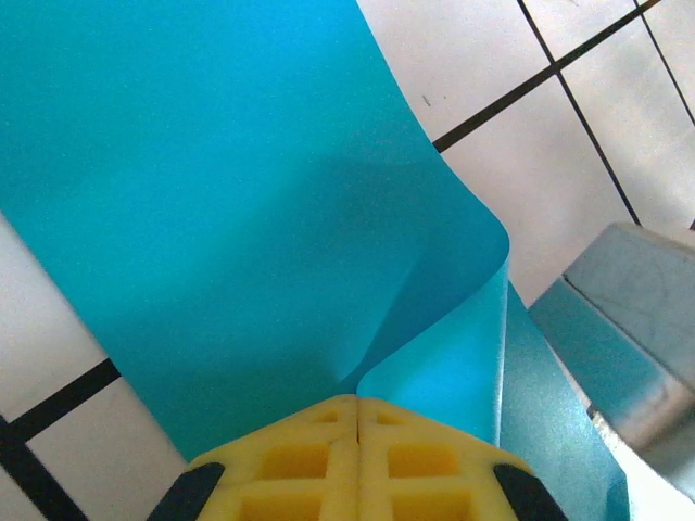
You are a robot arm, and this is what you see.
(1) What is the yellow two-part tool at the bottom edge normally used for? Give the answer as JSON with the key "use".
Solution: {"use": "gripping and picking up objects"}
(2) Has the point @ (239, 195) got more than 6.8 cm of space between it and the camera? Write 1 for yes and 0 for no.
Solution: 1
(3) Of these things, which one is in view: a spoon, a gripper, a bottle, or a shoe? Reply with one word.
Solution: Gripper
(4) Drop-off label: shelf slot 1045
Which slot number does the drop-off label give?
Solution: The label gives slot number 1045.
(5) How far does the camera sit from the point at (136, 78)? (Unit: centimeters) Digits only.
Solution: 9
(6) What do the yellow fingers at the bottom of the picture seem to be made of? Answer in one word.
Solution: Plastic
